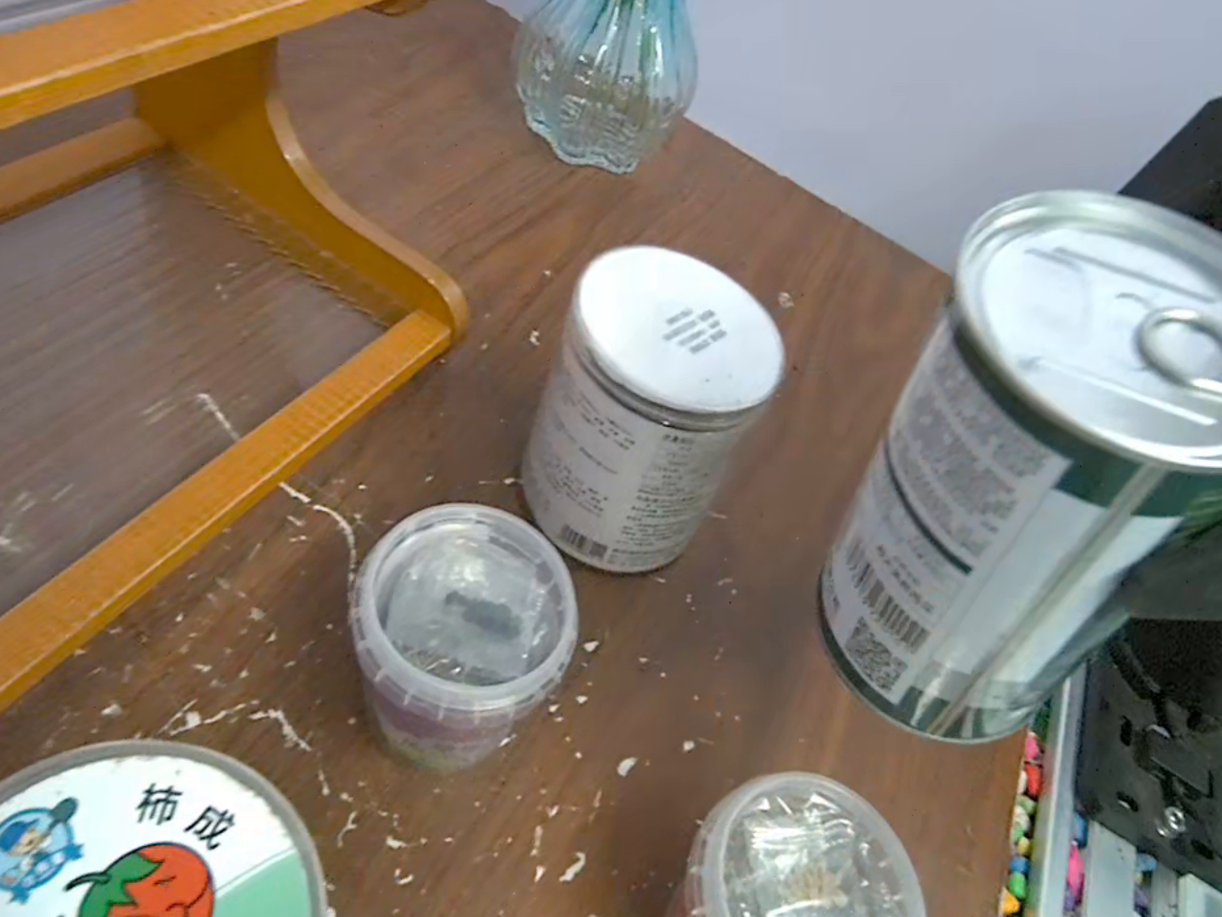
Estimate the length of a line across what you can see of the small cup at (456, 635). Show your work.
True span ≈ 6.8 cm
Endpoints: (359, 661), (576, 604)
Span in pixels = √((576 − 359)² + (661 − 604)²) = 224 px
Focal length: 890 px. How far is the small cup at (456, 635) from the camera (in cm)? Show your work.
Distance from the camera = focal length × true span / span in pixels = 890 × 6.8 / 224 = 27.0 cm
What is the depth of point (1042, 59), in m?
0.57
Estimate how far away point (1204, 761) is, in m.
0.40
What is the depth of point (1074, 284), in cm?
16.5
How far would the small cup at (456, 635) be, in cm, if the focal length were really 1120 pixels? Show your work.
Distance from the camera = focal length × true span / span in pixels = 1120 × 6.8 / 224 = 34.0 cm
